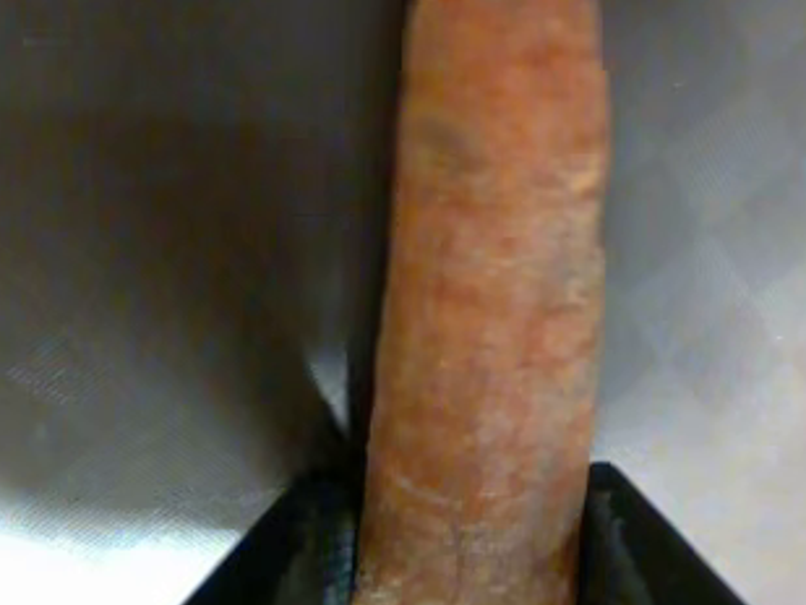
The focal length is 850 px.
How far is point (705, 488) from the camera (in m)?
0.112
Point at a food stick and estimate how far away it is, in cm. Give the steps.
Pixel: (491, 259)
Endpoints: (391, 230), (604, 251)
Size in the image = √((604 − 391)² + (251 − 230)²) = 214 px
True size ≈ 1.9 cm
Depth = focal length × true size / size in the image = 850 × 1.9 / 214 = 7.5 cm
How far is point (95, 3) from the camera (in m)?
0.065
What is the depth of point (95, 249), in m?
0.074
